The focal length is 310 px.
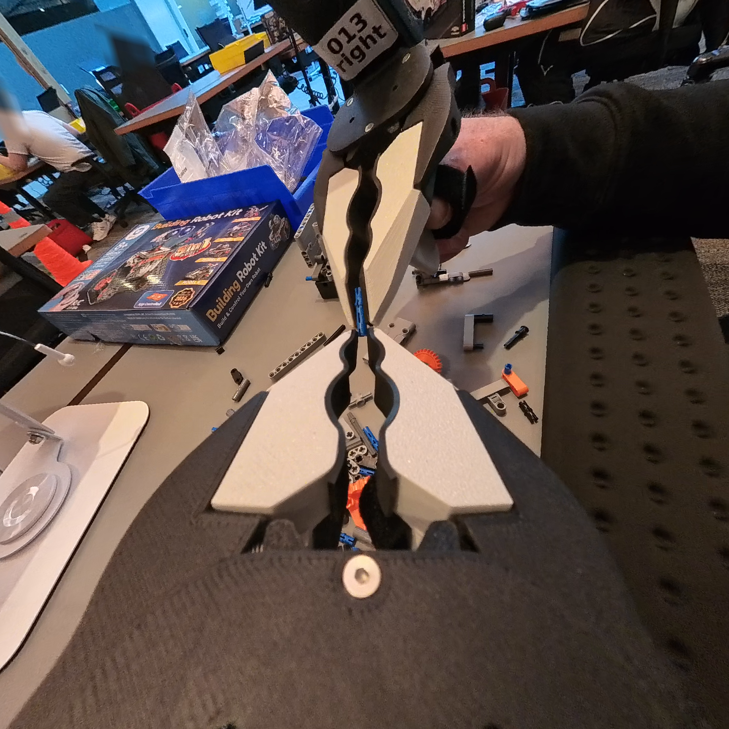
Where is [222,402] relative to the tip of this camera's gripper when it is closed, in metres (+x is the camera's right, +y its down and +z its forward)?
(-0.145, 0.054, 0.160)

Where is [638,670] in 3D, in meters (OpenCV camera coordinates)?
(0.038, 0.043, 0.043)

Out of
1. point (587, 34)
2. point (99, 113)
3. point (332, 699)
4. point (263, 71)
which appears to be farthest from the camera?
point (99, 113)

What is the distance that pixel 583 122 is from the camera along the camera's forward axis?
213 millimetres

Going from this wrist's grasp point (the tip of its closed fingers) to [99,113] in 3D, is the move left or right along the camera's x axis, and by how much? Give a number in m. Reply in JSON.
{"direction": "left", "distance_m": 2.306}

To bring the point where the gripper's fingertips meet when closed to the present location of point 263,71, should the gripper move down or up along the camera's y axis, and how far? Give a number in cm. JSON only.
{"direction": "up", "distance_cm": 206.8}

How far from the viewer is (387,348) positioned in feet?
0.38

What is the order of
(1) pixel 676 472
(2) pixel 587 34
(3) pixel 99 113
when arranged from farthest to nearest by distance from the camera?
(3) pixel 99 113
(2) pixel 587 34
(1) pixel 676 472

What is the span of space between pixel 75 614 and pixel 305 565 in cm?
30.6

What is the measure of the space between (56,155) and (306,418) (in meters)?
4.31

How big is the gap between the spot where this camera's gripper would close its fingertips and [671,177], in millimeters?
263

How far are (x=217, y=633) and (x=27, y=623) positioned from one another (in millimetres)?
332

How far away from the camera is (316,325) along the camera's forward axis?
34.3 cm

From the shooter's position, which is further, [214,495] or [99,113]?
[99,113]

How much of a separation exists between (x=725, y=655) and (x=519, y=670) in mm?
165

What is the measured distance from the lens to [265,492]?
6.6cm

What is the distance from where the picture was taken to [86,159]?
2.82 m

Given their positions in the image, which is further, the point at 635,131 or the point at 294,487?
the point at 635,131

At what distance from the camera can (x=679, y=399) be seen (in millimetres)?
180

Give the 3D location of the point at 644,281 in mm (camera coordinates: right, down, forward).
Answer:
(214, -63, 234)

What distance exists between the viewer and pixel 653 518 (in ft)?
0.50

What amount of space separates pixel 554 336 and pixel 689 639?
6.88 inches

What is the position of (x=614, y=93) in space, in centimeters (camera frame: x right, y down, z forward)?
(17.4, -18.8, 21.3)

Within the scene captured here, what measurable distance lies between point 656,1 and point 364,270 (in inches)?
72.57

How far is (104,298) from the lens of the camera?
0.40 m

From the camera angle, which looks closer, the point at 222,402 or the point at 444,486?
the point at 444,486

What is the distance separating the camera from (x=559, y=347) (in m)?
0.23
